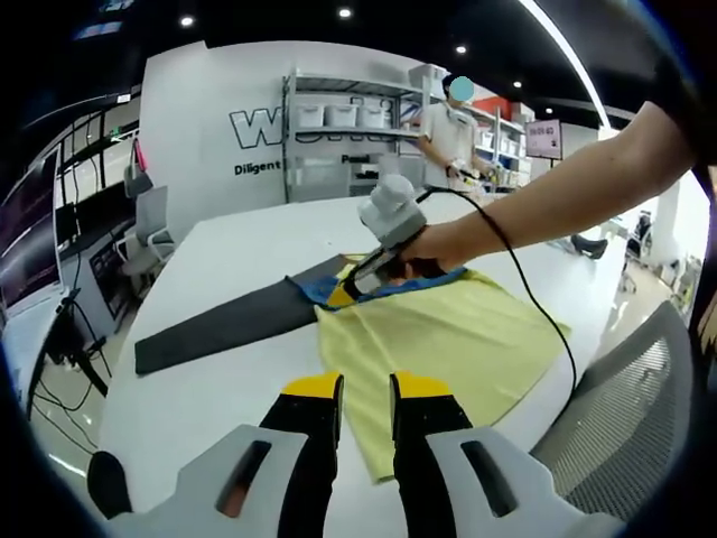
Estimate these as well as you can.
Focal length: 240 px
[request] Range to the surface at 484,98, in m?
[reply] 3.20
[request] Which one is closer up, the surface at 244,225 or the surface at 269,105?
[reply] surface at 244,225
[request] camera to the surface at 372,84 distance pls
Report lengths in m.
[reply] 1.99
